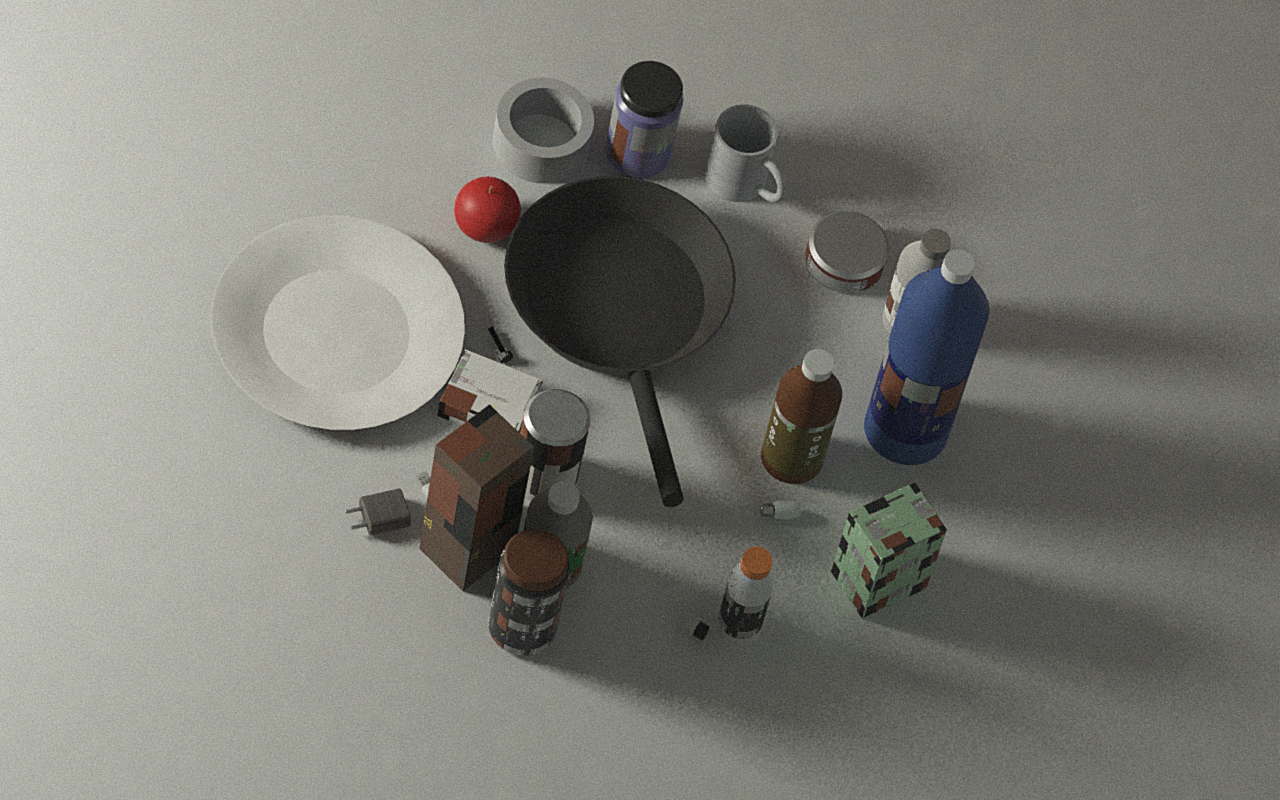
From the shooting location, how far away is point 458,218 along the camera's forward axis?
15.983ft

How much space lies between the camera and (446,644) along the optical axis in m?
4.65

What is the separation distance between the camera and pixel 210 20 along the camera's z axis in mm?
5011

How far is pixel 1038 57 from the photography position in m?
5.12

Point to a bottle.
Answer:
[927, 362]

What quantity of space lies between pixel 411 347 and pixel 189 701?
1.532 feet

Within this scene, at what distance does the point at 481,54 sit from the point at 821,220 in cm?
41.4

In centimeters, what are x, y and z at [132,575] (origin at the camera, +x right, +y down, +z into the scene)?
(-50.0, 17.3, 464.7)

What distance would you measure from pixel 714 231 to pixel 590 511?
1.327 ft

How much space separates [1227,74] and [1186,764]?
855 millimetres

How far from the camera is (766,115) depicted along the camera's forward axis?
4.93 meters

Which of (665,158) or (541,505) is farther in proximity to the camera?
(665,158)

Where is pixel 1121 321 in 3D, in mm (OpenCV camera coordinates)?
(505, -82, 4947)

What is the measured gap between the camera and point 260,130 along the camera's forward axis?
494.4cm

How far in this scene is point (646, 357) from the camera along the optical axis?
4.85 metres

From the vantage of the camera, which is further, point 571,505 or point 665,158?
point 665,158

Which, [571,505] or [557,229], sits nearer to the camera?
[571,505]

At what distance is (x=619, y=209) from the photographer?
4.93 metres
